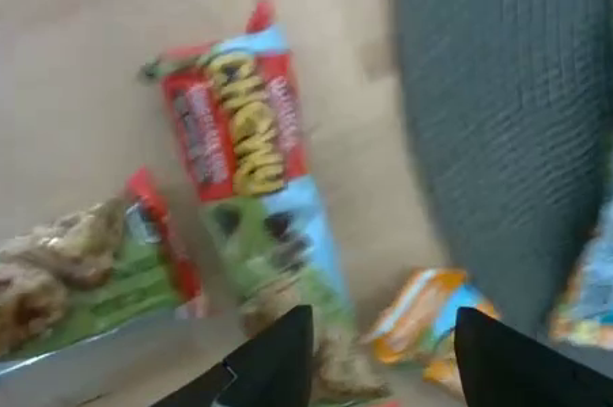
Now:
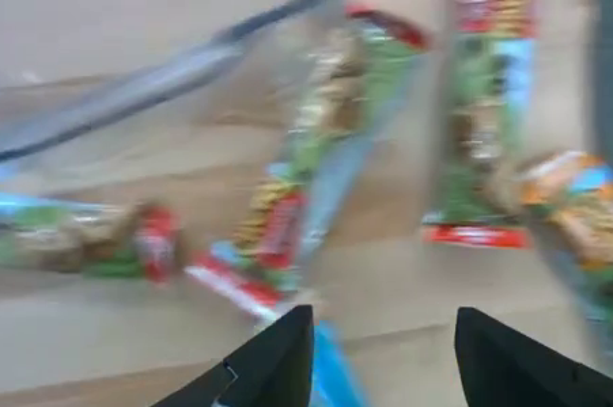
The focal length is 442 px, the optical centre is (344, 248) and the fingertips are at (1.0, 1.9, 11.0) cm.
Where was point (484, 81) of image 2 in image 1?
[264, 260]
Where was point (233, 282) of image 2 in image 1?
out of view
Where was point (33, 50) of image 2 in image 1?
out of view
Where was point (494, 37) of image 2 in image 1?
[254, 194]
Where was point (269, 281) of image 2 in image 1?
out of view
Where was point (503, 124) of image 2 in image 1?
[317, 295]
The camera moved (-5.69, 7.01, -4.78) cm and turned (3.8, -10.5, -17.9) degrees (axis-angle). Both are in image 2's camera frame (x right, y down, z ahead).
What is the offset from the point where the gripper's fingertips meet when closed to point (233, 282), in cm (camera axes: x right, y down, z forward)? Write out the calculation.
Match in image 1: out of view, so can't triangulate
Depth by eye: about 17.5 cm
Right of the camera = (x - centre x) * depth / focal length = (233 - 344) * 17.5 / 442 = -4.4 cm
Down from the camera = (y - centre y) * depth / focal length = (282 - 248) * 17.5 / 442 = 1.3 cm
From the fingertips = (right, down, depth) - fingertips = (-4.4, 1.3, 17.5) - (1.0, 1.9, 11.0) = (-5.4, -0.6, 6.5) cm
Between the fingers? no
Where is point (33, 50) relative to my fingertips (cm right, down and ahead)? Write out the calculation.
Match in image 1: out of view, so can't triangulate
Depth by eye: about 17.7 cm
Right of the camera: about -12.7 cm
Down from the camera: about -8.1 cm
From the fingertips = (right, down, depth) - fingertips = (-12.7, -8.1, 17.7) - (1.0, 1.9, 11.0) = (-13.7, -10.0, 6.7) cm
Between the fingers? no
